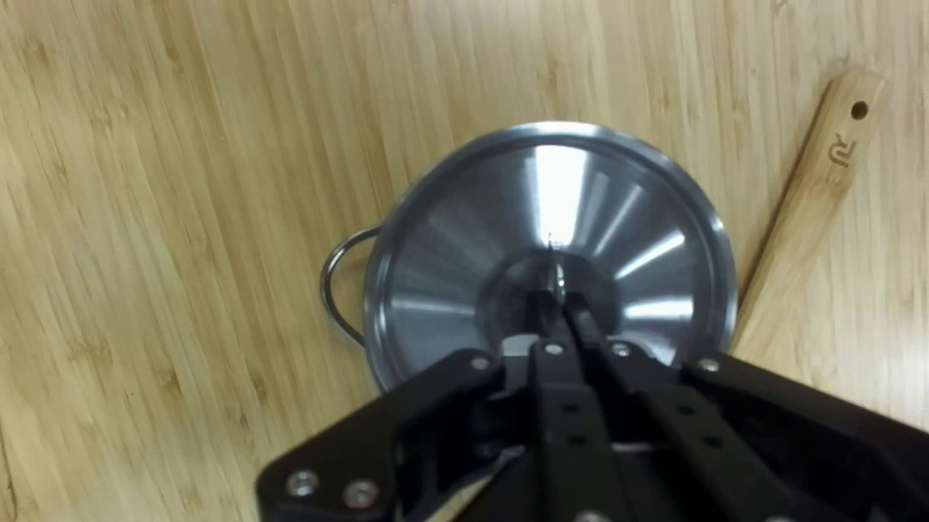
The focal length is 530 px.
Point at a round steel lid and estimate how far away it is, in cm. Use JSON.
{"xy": [559, 194], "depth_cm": 16.6}
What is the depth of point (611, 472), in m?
0.079
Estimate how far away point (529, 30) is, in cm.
22.4
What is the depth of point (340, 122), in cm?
22.6
